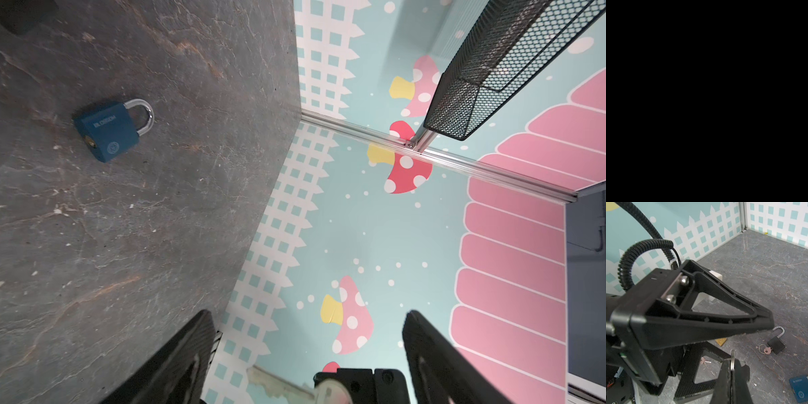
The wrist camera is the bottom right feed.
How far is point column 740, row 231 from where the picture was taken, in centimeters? 75.0 centimeters.
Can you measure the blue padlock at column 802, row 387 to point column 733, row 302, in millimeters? 260 millimeters.
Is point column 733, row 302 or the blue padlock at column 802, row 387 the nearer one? Point column 733, row 302.
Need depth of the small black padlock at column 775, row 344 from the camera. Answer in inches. 11.6 inches.
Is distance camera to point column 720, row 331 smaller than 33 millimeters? No.
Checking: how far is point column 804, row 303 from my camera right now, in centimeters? 33.2 centimeters.
